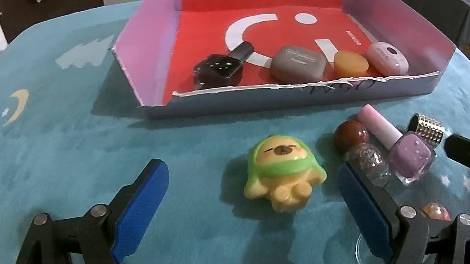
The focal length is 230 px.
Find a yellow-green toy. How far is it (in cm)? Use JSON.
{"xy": [284, 175], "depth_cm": 11.6}
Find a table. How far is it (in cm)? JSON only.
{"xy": [65, 160], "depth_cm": 14.0}
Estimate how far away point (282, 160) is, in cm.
12.1
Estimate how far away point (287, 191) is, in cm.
11.2
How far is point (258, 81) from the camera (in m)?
0.213
